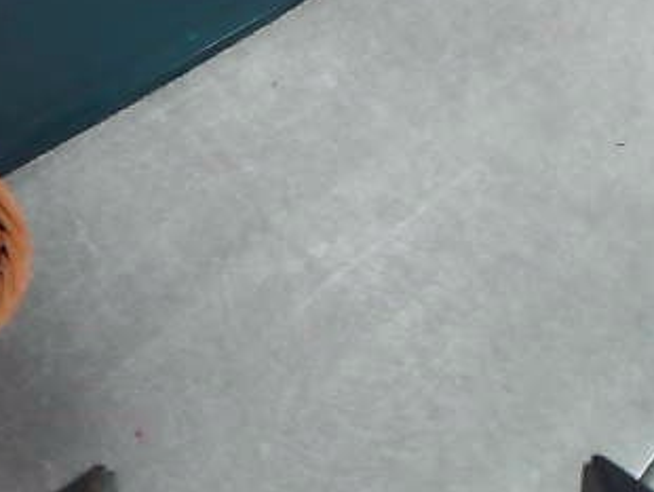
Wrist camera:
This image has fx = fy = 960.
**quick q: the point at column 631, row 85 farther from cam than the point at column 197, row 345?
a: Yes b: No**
a

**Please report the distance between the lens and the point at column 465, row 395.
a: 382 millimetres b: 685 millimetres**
a

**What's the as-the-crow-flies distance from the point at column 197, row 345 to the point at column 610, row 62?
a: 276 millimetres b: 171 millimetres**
a

